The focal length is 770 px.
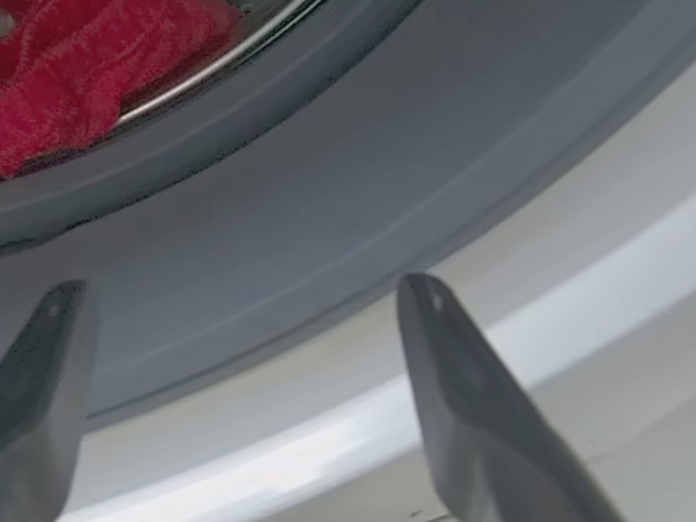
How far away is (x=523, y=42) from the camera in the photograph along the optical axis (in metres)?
0.14

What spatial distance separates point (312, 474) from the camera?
0.23 meters

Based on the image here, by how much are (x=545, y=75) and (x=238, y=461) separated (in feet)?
0.44

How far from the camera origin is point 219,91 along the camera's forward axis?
0.625 ft

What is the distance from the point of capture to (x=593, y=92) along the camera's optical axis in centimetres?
13.1

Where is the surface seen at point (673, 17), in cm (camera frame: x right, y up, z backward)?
(4.8, 3.6, -11.8)

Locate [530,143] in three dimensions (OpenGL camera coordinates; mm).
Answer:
(32, 21, -141)

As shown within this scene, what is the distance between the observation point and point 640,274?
203 mm

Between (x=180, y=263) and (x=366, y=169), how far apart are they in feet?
0.15

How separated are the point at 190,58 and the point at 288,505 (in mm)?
135

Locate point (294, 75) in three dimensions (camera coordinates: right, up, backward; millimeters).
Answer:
(-13, 43, -178)

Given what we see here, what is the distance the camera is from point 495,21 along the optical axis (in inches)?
5.57

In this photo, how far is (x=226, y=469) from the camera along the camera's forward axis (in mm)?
215

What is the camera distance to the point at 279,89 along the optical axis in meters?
0.18

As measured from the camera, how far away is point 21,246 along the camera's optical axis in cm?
18.1
